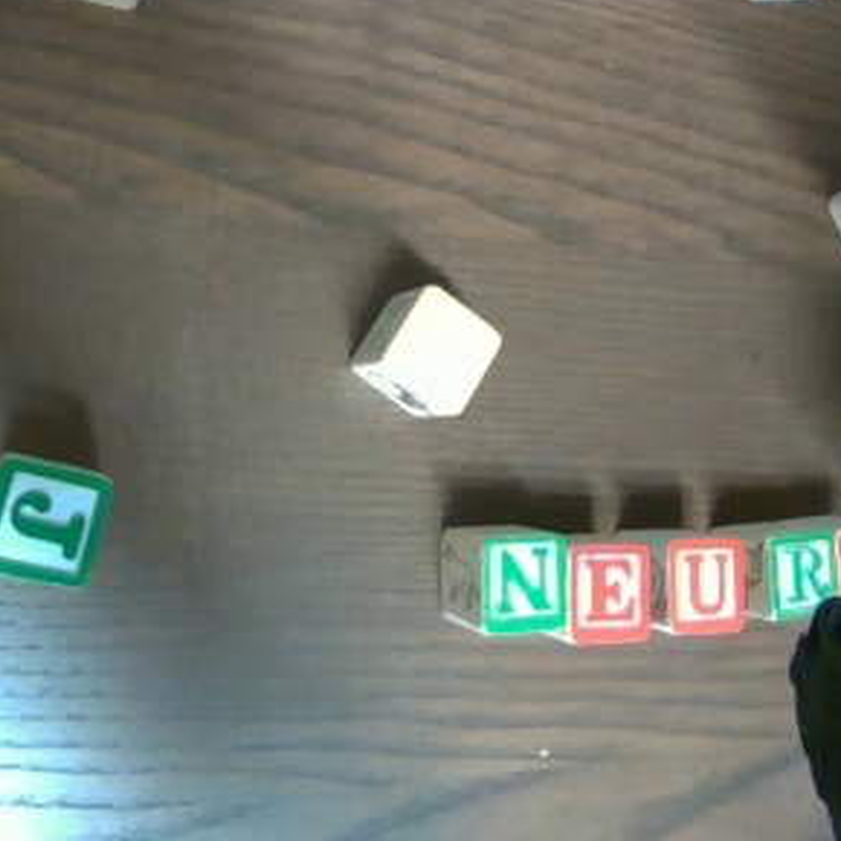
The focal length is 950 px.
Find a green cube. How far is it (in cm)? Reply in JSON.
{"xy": [47, 506], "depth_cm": 24.8}
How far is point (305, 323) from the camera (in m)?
0.308
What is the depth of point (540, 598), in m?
0.289
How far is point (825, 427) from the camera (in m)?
0.369
